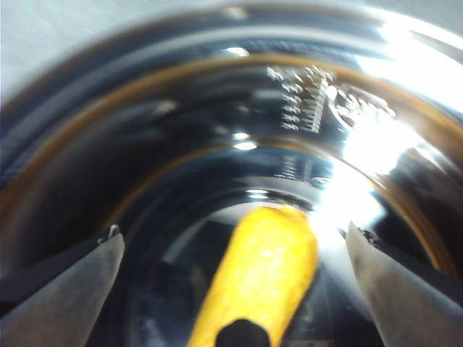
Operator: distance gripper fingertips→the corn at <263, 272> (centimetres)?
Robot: 4.1 cm
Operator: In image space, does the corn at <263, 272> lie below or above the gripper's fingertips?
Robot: below
